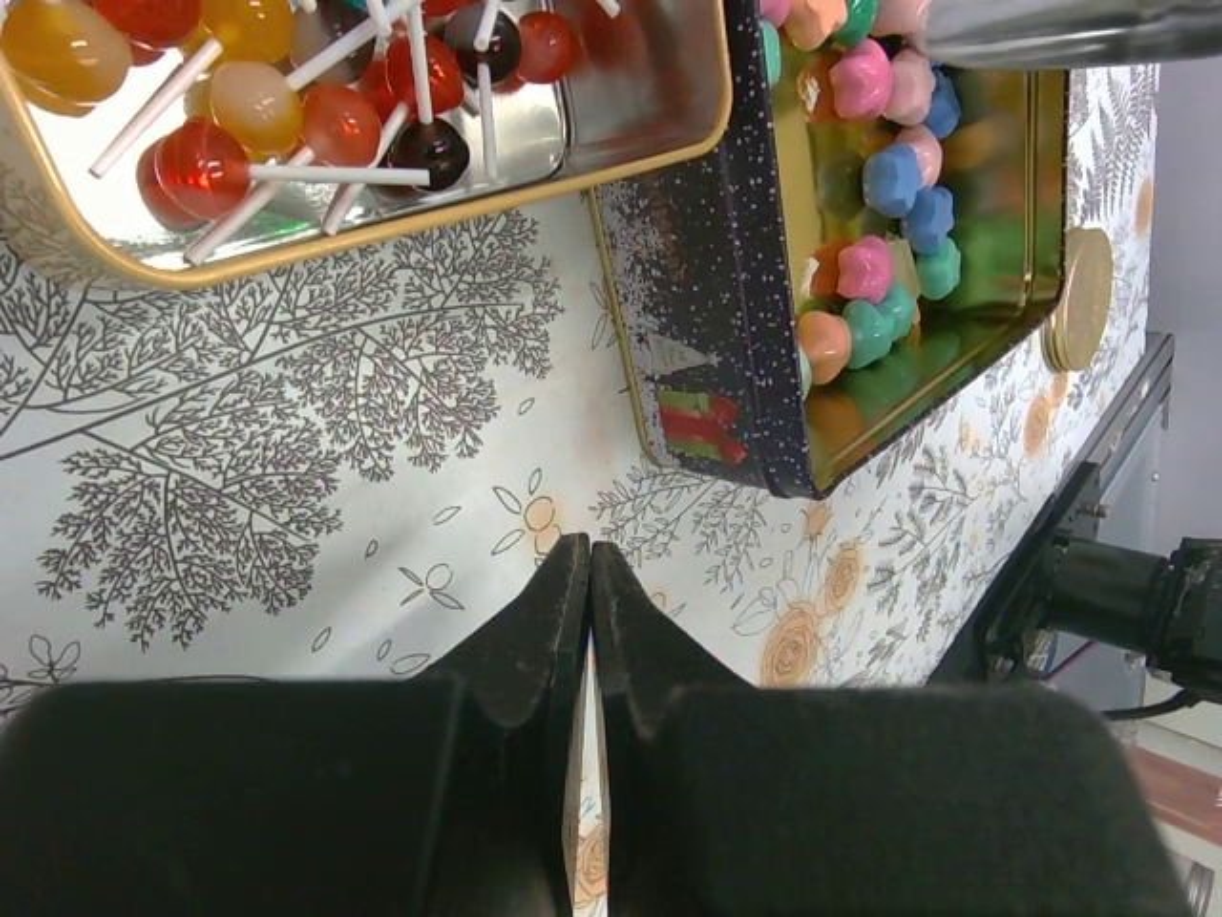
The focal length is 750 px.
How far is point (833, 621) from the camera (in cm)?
31.1
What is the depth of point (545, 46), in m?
0.153
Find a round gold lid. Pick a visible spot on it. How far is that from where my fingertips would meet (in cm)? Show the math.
Where the fingertips would meet: pixel (589, 556), depth ≈ 14.9 cm
Round gold lid: pixel (1075, 325), depth ≈ 42.9 cm
Ahead = object depth − fingertip depth = 42.9 − 14.9 = 28.0 cm
Right of the fingertips ≈ 27.9 cm
Down from the fingertips ≈ -9.9 cm
Total distance = √(ahead² + right² + down²) = √(28.0² + 27.9² + (-9.9)²) = 40.7 cm
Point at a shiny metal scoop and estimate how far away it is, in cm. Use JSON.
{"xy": [974, 33], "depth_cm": 22.1}
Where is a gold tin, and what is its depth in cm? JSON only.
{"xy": [642, 106], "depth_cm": 15.8}
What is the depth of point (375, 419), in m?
0.158
